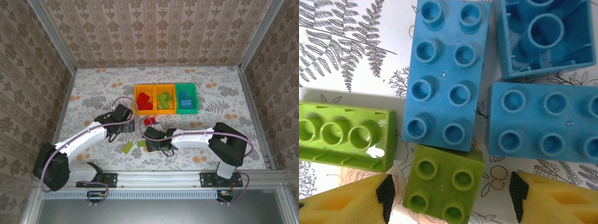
Prompt: Give me the depth of the lime two-by-two brick seen at (444, 187). Use cm. Just the number.
Response: 8.1

Prompt: Relative to the blue two-by-four brick seen at (446, 75), how far back does the spot at pixel (394, 89) sit, in cm? Just the number.
Response: 2.3

Prompt: How far is the spot at pixel (391, 153) from me, looking through this camera, in cm? Just the number.
Response: 9.5

Prompt: Estimate the camera's range to the spot at pixel (567, 26). Use cm. Just the number.
Response: 7.6

Prompt: Need depth of the spot at pixel (553, 126) from the camera. Use cm. Just the number.
Response: 7.3

Prompt: I'm trying to tell which is farther from the camera, the spot at pixel (393, 154) or the spot at pixel (516, 141).
Response: spot at pixel (393, 154)

